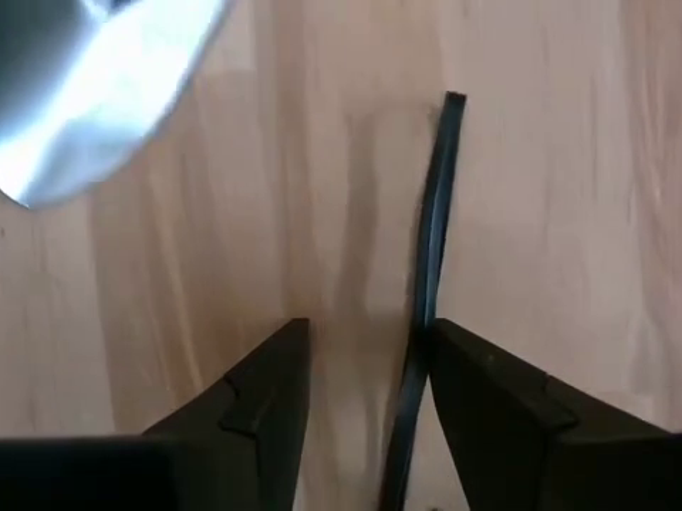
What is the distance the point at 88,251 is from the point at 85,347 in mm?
23

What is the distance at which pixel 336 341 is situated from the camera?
109 millimetres

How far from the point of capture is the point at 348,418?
109 millimetres

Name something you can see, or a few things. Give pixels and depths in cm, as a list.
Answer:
- thin dark strip [426, 270]: 10.9 cm

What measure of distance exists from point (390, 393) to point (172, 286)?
0.058 metres

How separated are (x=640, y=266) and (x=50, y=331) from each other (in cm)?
14.1

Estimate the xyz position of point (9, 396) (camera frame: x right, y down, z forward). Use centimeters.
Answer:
(-7.9, 3.4, 10.7)

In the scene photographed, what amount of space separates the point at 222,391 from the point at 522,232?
7.7 centimetres

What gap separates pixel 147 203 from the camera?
107 mm

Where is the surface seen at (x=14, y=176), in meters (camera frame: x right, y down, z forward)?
(-0.075, -0.018, 0.103)

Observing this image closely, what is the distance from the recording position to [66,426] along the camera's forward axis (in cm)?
10.8

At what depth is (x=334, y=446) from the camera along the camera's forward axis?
0.109 meters

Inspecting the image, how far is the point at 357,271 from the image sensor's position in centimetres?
10.9

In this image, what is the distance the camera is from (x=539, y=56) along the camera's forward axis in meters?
0.108

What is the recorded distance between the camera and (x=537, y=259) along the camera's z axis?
0.109m
